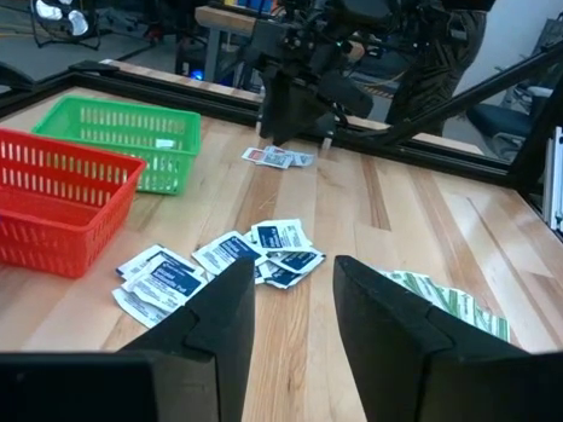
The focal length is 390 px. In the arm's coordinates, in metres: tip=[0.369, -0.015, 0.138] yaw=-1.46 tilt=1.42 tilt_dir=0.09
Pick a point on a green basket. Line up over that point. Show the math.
Green basket: pixel (146, 132)
Going straight down, the gripper lands: below the picture
Gap right in the picture ≈ -0.137 m
Gap up in the picture ≈ 0.366 m
Picture right, in the arm's axes = (cos(yaw), sin(yaw)) = (cos(-1.46), sin(-1.46)) = (0.111, -0.994)
Picture up, in the arm's axes = (-sin(yaw), cos(yaw)) = (0.994, 0.111)
Move = gap right * picture right + gap up * picture up = -0.137 * (0.111, -0.994) + 0.366 * (0.994, 0.111) = (0.349, 0.177) m
Target = tip + move = (0.369, -0.015) + (0.349, 0.177) = (0.718, 0.162) m
Distance to move = sqrt(0.349^2 + 0.177^2) = 0.391 m
Lined up to begin with (within 0.02 m)? 0.391 >= 0.02, so no
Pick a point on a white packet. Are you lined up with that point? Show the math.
White packet: pixel (230, 247)
Going straight down, the gripper lands: below the picture
Gap right in the picture ≈ -0.020 m
Gap up in the picture ≈ 0.201 m
Picture right, in the arm's axes = (cos(yaw), sin(yaw)) = (cos(-1.46), sin(-1.46)) = (0.111, -0.994)
Picture up, in the arm's axes = (-sin(yaw), cos(yaw)) = (0.994, 0.111)
Move = gap right * picture right + gap up * picture up = -0.020 * (0.111, -0.994) + 0.201 * (0.994, 0.111) = (0.198, 0.042) m
Target = tip + move = (0.369, -0.015) + (0.198, 0.042) = (0.567, 0.027) m
Distance to move = sqrt(0.198^2 + 0.042^2) = 0.202 m
Lined up (within 0.02 m)? 0.202 >= 0.02, so no
